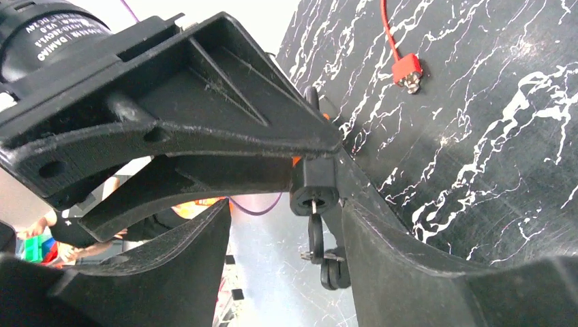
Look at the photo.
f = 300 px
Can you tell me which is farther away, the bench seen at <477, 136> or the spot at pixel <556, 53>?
bench seen at <477, 136>

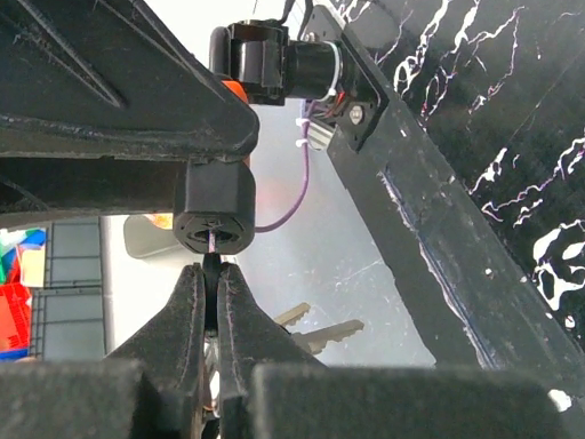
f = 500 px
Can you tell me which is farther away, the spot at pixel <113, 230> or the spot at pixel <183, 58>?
spot at pixel <113, 230>

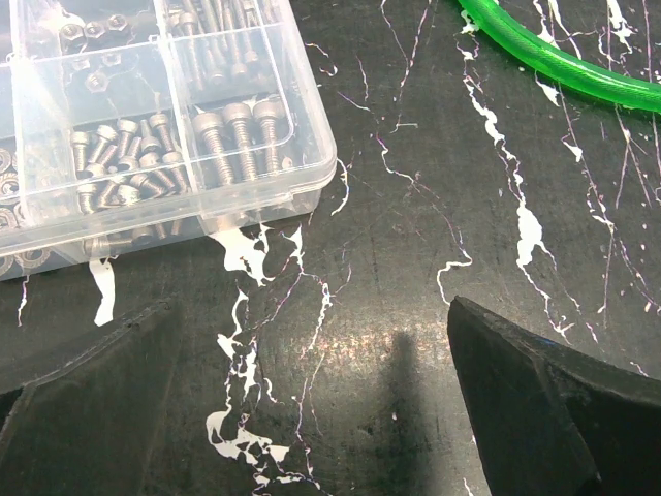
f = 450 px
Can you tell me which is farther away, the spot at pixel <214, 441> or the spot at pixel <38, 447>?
spot at pixel <214, 441>

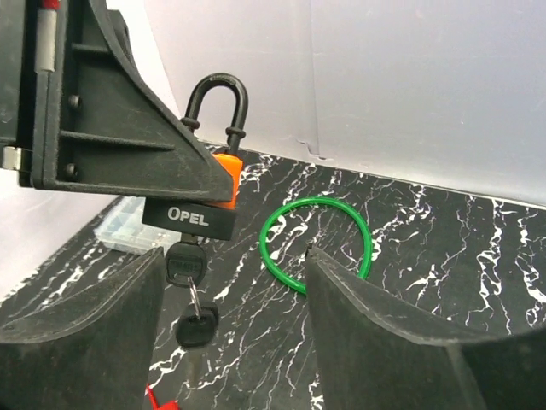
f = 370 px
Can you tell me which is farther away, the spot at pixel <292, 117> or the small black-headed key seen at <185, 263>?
spot at pixel <292, 117>

